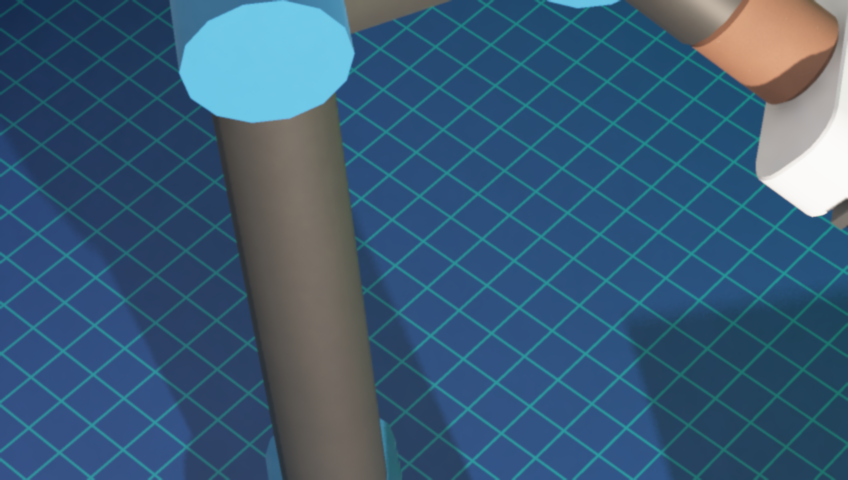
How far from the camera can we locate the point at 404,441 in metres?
1.282

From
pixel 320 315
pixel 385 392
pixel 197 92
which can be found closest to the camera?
pixel 197 92

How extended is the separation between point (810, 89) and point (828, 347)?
1.165ft

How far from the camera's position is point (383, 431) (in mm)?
1131

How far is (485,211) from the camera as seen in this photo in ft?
4.521

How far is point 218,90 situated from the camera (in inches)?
33.83

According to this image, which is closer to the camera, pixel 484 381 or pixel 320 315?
pixel 320 315

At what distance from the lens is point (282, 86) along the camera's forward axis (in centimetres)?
86.3

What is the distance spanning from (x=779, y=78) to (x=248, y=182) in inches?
8.57

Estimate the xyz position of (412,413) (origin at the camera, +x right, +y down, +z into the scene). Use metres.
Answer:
(-0.006, 0.088, 1.293)

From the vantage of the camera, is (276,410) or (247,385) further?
(247,385)

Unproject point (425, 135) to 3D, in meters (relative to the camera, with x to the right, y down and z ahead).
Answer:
(0.001, -0.058, 1.412)

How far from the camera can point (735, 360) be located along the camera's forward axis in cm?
131.7

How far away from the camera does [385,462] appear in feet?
3.632

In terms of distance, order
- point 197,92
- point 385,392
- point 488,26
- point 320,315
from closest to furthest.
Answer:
point 197,92 → point 320,315 → point 385,392 → point 488,26

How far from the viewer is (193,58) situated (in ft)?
2.774

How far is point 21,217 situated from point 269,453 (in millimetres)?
299

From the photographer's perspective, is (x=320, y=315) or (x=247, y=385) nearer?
(x=320, y=315)

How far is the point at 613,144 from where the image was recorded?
4.626 ft

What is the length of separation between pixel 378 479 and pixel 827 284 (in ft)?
1.171

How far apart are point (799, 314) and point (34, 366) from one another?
0.400 metres

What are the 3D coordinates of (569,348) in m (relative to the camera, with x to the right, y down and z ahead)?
(0.076, 0.056, 1.320)

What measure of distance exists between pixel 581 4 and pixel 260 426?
0.392m
